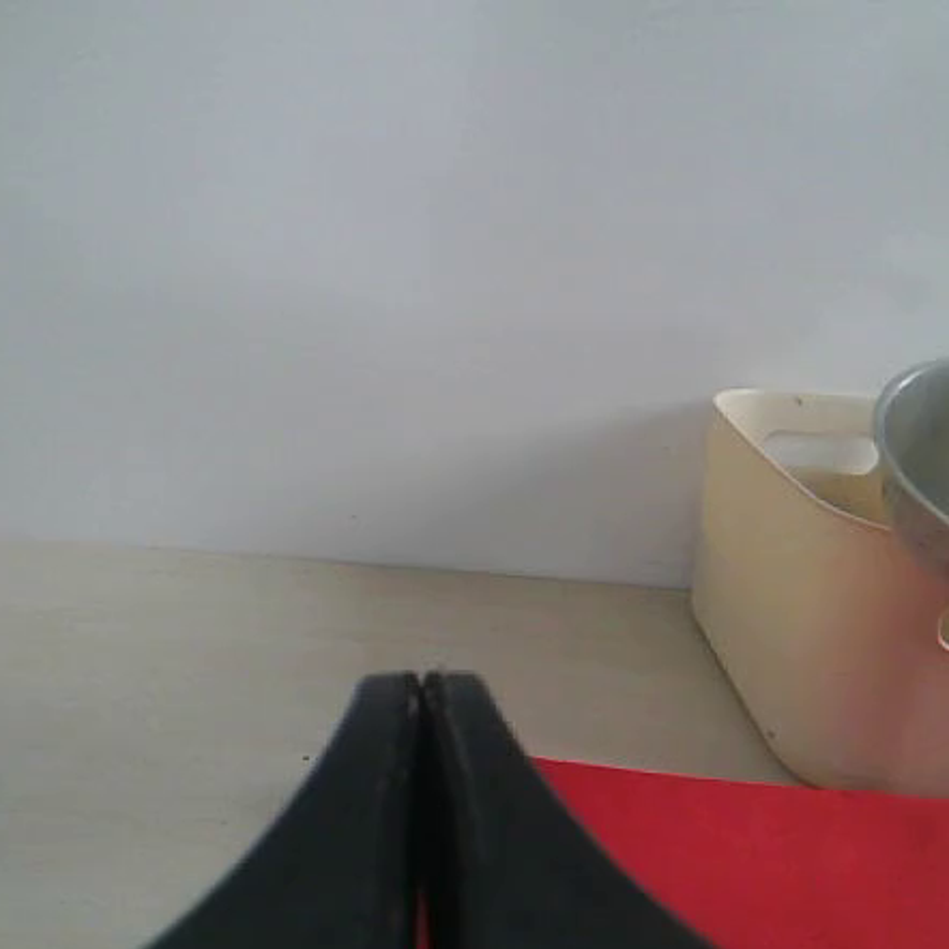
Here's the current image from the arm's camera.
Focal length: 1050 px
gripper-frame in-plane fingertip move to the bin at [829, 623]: 0.192 m right, 0.172 m down
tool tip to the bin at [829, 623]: 0.428 m
